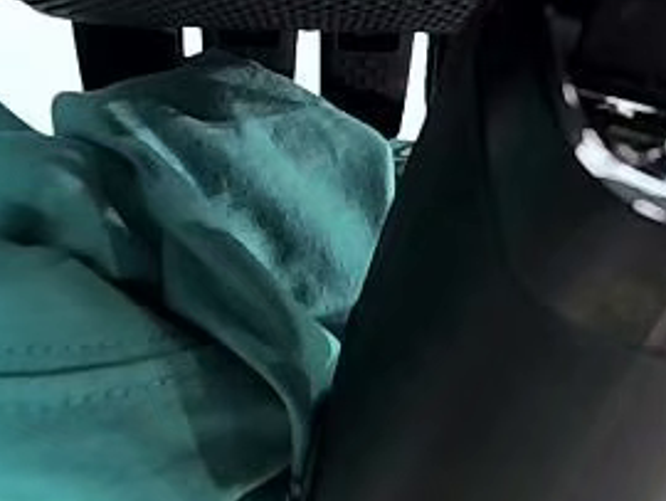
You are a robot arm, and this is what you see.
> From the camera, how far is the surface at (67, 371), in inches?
3.7
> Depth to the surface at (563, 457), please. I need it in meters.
0.070
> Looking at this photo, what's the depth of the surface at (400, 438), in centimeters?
7.8
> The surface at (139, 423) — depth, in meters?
0.098
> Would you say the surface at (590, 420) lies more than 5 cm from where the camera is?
Yes
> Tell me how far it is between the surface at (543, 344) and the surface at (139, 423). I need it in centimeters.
5.6
